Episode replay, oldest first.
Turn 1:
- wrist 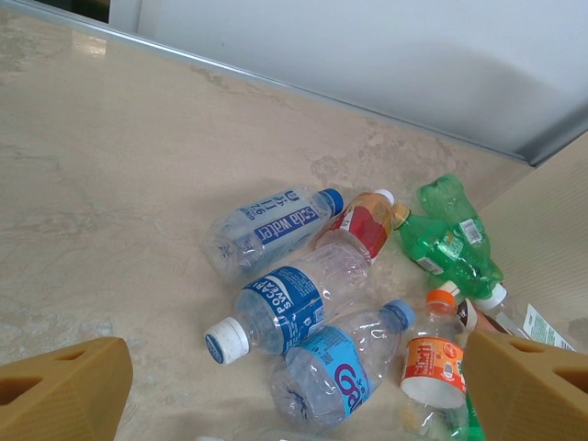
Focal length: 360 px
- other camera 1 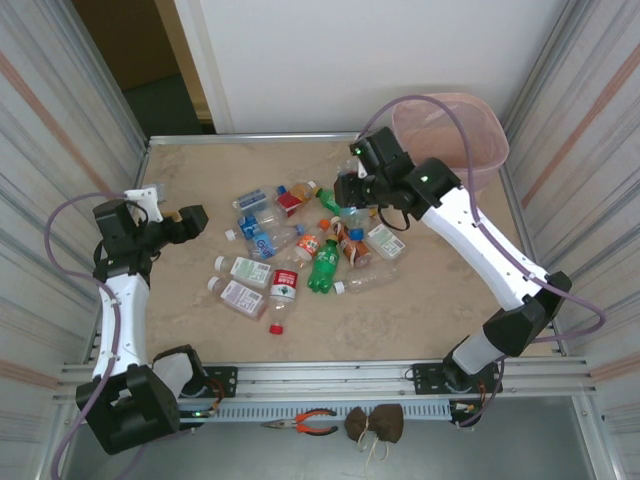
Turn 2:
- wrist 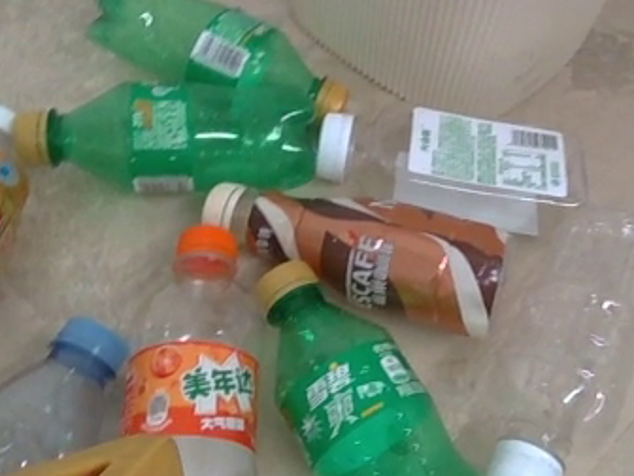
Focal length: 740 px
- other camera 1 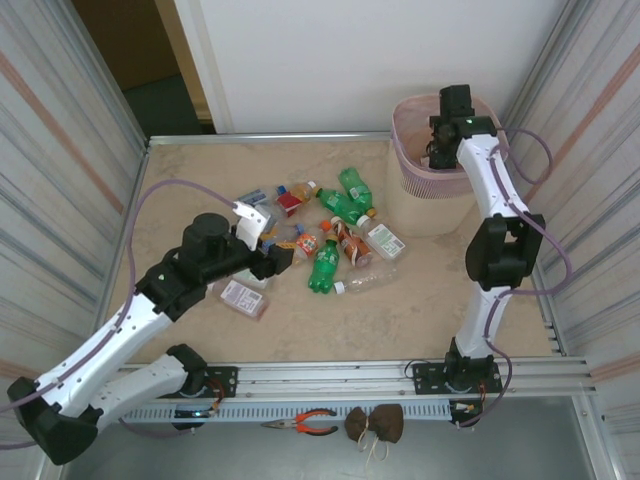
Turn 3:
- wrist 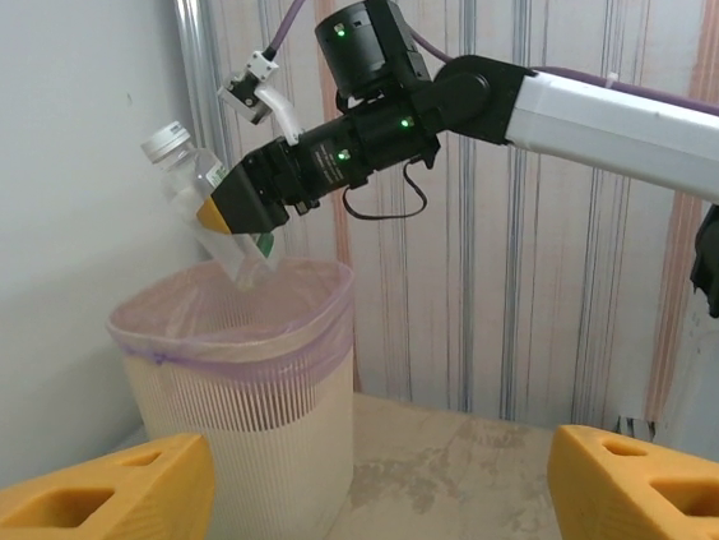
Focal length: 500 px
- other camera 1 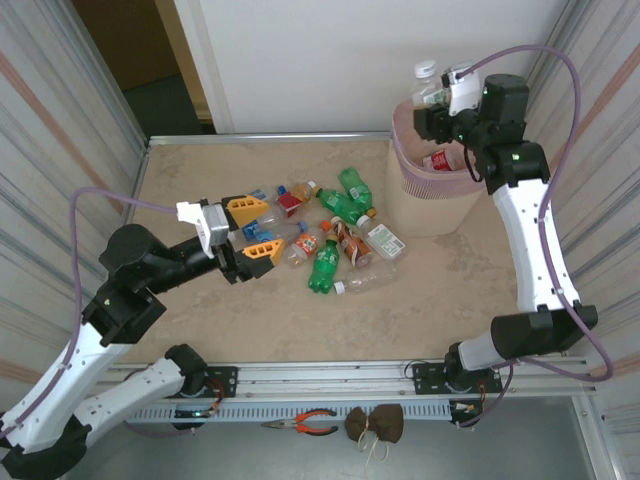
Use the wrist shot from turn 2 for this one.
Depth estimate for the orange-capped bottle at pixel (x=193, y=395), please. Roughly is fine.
31 cm
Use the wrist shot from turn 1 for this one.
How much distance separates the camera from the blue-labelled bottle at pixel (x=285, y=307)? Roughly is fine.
28 cm
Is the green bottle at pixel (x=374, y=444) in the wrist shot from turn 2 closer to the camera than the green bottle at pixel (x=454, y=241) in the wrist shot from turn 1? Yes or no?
Yes
